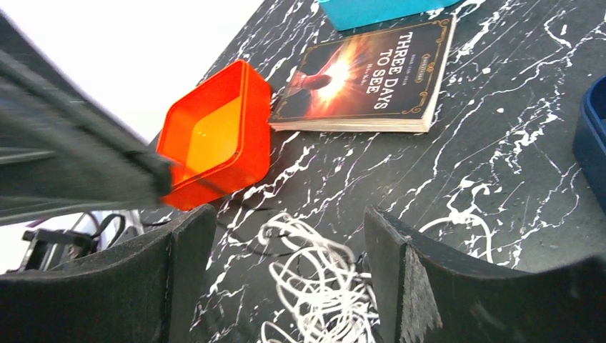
With respect to the book, the dark blue tray at (589, 136) is positioned to the right in the frame.
depth from camera, the dark blue tray at (589, 136) vs the book: closer
